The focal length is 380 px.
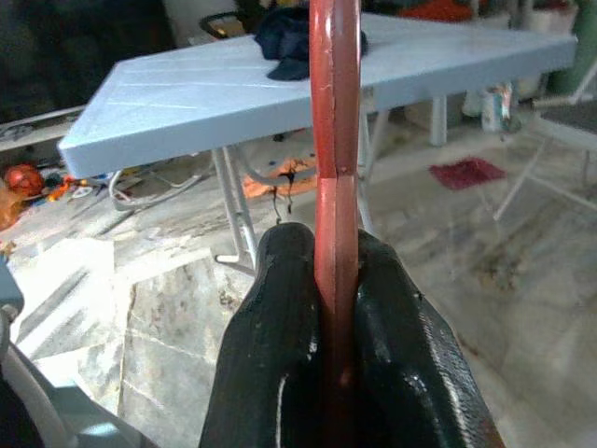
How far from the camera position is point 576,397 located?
84.7 cm

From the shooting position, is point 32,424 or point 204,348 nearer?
point 32,424

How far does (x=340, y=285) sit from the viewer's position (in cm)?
7.0

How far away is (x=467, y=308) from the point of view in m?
1.054

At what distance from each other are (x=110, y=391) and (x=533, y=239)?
136.1 centimetres

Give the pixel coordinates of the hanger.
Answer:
(333, 139)

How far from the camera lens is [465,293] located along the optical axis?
1.099m

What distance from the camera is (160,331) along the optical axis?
113.0cm

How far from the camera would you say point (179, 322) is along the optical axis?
45.27 inches

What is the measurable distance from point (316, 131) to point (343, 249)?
0.025 meters

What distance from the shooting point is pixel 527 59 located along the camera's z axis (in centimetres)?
57.7

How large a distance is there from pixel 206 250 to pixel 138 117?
3.096 ft

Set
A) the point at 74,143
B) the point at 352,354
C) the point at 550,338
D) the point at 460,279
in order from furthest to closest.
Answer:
the point at 460,279 → the point at 550,338 → the point at 74,143 → the point at 352,354

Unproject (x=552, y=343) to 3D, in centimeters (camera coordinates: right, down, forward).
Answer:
(63.4, 30.6, 94.1)

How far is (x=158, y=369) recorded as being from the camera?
102.6 centimetres

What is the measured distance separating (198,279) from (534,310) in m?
1.031

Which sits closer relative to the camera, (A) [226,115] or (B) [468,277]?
(A) [226,115]

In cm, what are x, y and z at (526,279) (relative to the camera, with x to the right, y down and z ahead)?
(67.4, 17.1, 111.7)
